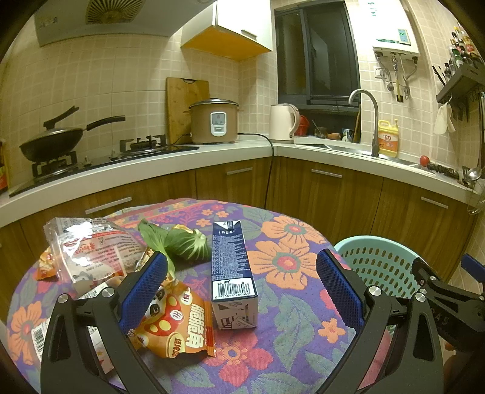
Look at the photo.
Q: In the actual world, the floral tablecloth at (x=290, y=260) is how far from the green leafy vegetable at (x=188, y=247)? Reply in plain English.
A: Looks like 14.4 cm.
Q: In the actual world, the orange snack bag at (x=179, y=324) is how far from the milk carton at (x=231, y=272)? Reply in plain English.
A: Looks like 6.9 cm.
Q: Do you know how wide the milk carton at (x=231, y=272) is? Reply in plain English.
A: Close to 3.6 cm.
